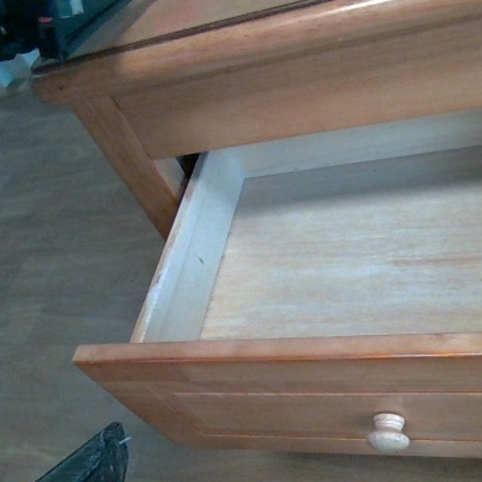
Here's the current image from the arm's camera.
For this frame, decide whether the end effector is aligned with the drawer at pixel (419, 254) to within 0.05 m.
No
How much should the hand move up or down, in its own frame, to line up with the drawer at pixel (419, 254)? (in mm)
The gripper should go 96 mm down.
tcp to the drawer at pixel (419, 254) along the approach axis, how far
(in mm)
316 mm ahead.
